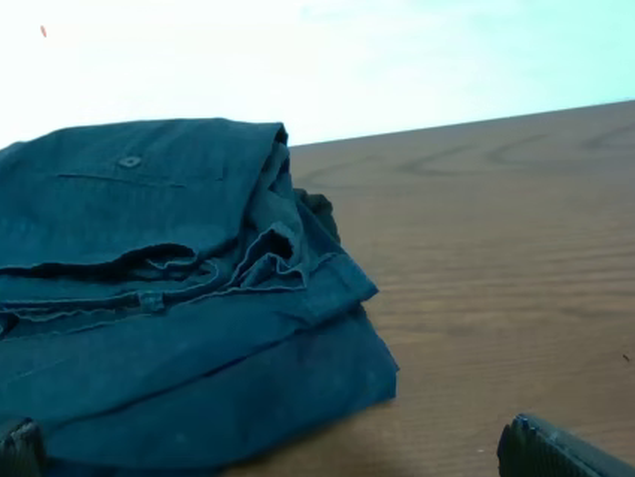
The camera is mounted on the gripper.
From where this photo was taken, how far away is the dark fabric seen at [115, 286]? -> From the viewpoint of this photo, the dark fabric seen at [115, 286] is 9.6 inches away.
Looking at the image, does the dark fabric seen at [115, 286] sit to the right of the end effector? Yes or no? -> No
